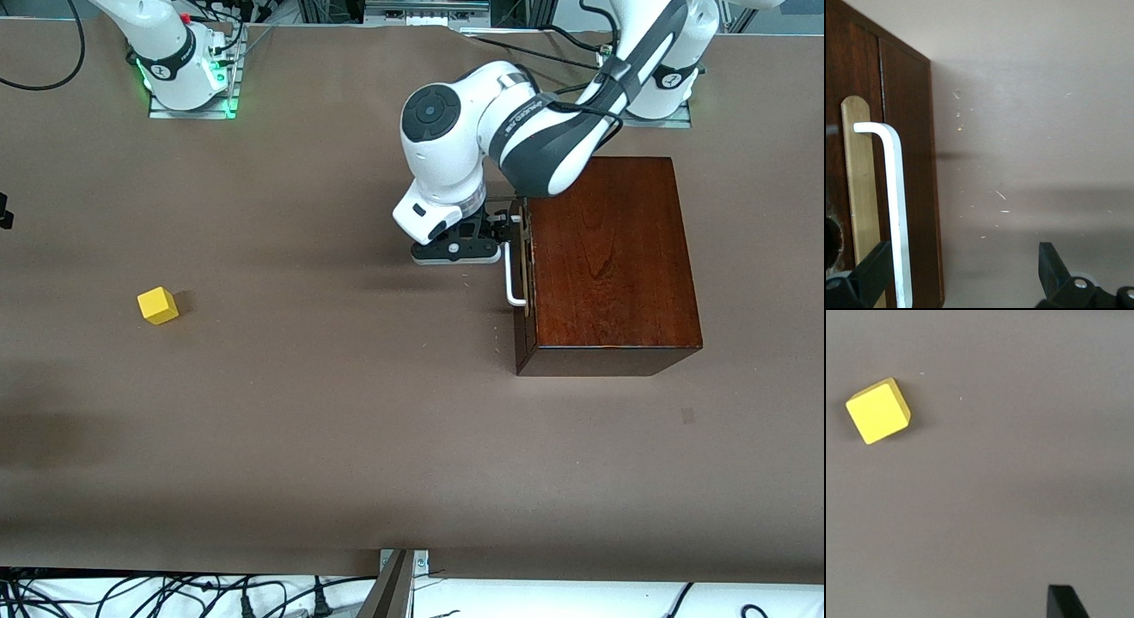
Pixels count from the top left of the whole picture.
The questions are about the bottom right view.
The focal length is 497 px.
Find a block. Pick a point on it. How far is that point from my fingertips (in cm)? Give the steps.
Where the fingertips would meet: at (906, 597), depth ≈ 16.4 cm
Block: at (879, 414), depth ≈ 50.0 cm
Forward = object depth - fingertip depth = 50.0 - 16.4 = 33.6 cm
Right of the fingertips ≈ -5.0 cm
Down from the fingertips ≈ -6.2 cm
Total distance = sqrt(forward^2 + right^2 + down^2) = sqrt(33.6^2 + (-5.0)^2 + (-6.2)^2) = 34.5 cm
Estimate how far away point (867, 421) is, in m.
0.502
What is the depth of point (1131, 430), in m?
0.556
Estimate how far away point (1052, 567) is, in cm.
59.4
